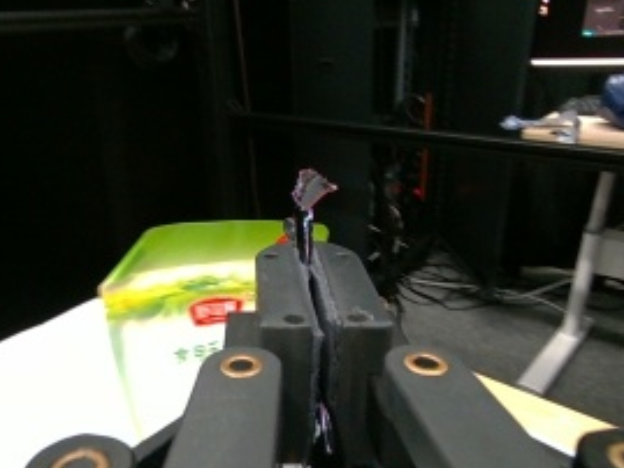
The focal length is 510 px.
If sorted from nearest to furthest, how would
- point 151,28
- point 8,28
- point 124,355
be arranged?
point 124,355 < point 8,28 < point 151,28

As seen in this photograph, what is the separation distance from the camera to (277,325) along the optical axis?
0.078m

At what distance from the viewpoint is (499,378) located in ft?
4.949

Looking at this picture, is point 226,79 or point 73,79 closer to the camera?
point 73,79

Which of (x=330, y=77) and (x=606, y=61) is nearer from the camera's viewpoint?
(x=606, y=61)

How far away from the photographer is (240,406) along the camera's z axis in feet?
0.199

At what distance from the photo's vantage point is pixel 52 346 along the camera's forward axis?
21.44 inches

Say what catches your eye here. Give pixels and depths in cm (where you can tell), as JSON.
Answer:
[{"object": "red packet", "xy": [309, 191]}, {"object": "green packet", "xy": [177, 306], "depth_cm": 33.4}]

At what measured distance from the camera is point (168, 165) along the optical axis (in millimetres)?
1536

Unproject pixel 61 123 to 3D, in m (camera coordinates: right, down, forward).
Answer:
(-0.647, -0.286, 1.248)

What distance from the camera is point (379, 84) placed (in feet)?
6.262

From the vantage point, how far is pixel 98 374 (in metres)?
0.504

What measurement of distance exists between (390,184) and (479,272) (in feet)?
1.504

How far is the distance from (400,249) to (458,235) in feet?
0.733

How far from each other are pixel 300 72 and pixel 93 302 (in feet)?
3.870

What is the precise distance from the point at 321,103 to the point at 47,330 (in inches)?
48.66

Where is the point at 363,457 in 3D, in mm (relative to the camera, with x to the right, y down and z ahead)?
(8, 36, 81)

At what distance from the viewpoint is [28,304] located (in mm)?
1280
